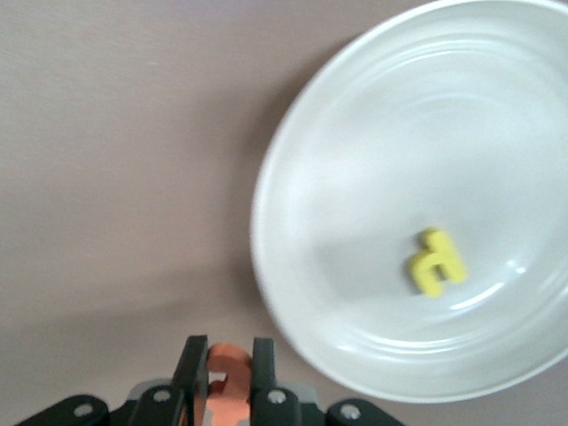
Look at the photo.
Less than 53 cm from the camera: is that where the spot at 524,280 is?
yes
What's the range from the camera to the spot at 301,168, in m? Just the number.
0.20
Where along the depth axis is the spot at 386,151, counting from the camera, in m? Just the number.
0.21
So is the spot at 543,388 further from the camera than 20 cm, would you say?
yes
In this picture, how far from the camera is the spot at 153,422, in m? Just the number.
0.11
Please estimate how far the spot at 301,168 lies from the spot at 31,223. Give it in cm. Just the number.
13
